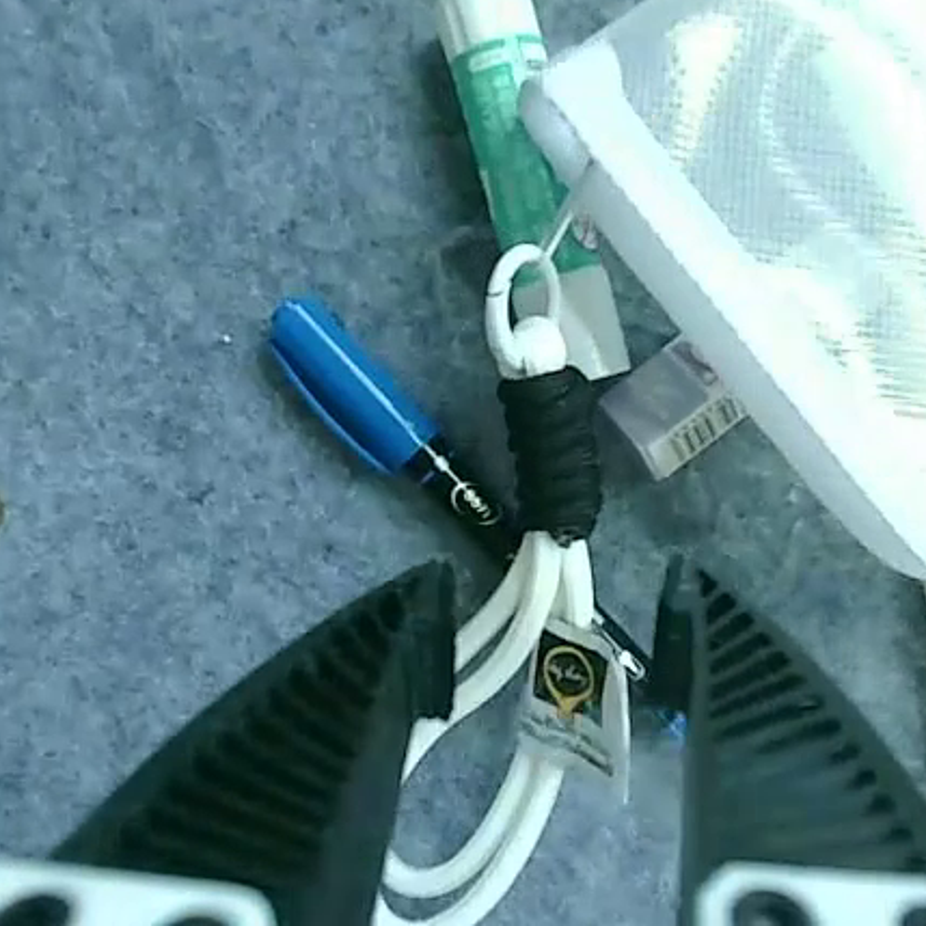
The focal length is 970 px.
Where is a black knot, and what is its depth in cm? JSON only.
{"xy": [551, 439], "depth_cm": 17.8}
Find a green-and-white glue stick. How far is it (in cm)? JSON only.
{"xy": [488, 29], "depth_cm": 18.8}
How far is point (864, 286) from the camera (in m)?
0.20
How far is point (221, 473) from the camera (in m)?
0.20
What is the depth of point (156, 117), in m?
0.20
